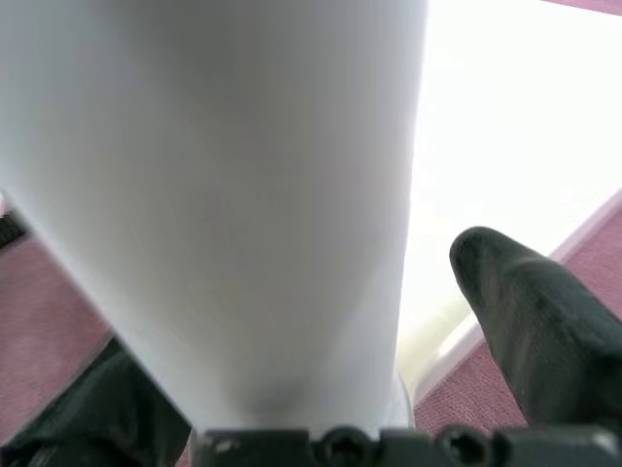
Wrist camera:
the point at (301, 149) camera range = 3.2 in
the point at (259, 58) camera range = 2.9 in
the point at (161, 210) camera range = 2.8 in
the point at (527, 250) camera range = 3.9 in
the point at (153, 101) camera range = 2.6 in
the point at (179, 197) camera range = 2.8 in
